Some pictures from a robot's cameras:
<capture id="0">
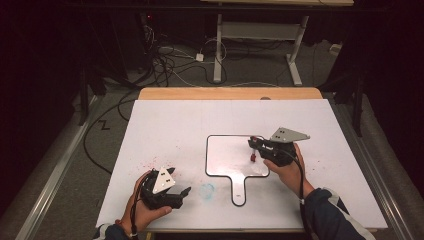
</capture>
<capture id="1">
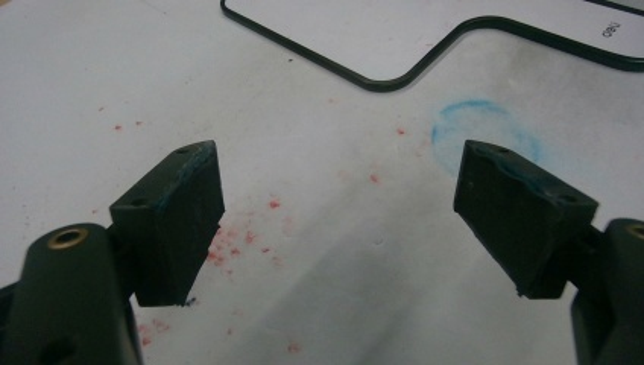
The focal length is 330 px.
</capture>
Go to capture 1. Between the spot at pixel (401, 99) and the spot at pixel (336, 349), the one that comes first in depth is the spot at pixel (336, 349).
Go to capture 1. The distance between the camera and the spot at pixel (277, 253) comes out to 13.4 cm.
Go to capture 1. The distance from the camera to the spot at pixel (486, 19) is 18.6 cm.
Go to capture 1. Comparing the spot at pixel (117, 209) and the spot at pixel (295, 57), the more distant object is the spot at pixel (295, 57).
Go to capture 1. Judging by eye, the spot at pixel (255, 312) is 12.3 cm from the camera.
